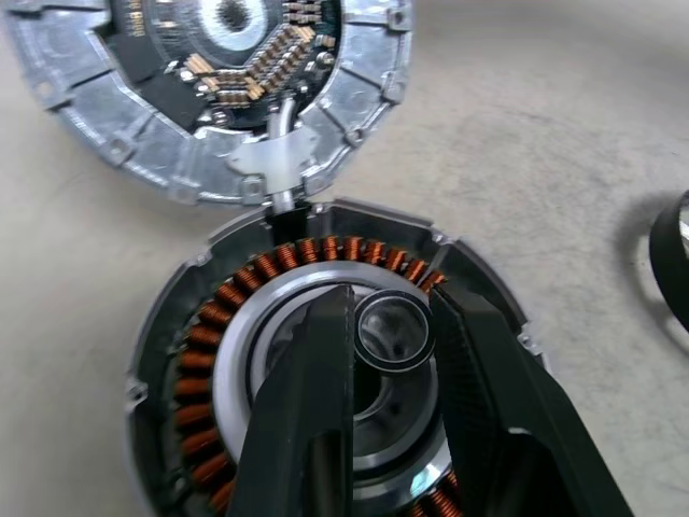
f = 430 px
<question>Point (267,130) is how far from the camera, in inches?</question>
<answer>4.2</answer>
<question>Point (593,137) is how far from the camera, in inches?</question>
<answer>7.2</answer>
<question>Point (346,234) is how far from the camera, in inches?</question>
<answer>4.8</answer>
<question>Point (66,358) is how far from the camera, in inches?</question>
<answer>4.4</answer>
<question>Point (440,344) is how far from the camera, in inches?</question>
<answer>3.6</answer>
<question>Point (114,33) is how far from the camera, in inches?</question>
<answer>3.6</answer>
